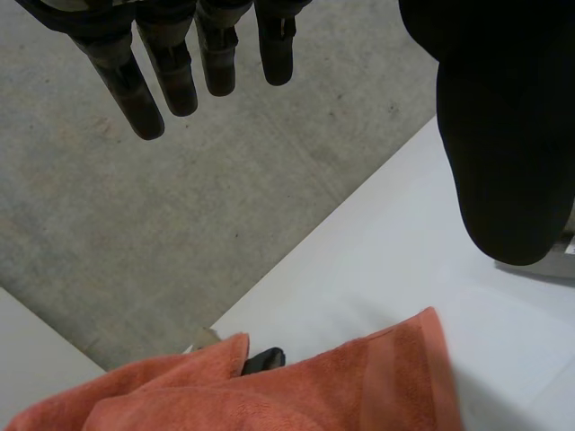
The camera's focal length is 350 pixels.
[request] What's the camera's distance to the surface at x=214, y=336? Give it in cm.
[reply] 53.9 centimeters
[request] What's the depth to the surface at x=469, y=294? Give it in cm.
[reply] 30.0 centimeters
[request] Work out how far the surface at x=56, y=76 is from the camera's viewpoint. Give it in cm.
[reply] 59.9 centimeters
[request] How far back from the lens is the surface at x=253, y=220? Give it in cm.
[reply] 70.7 centimeters
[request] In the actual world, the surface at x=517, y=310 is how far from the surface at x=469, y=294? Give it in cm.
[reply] 4.4 centimeters
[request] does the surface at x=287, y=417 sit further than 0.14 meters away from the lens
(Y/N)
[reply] Y
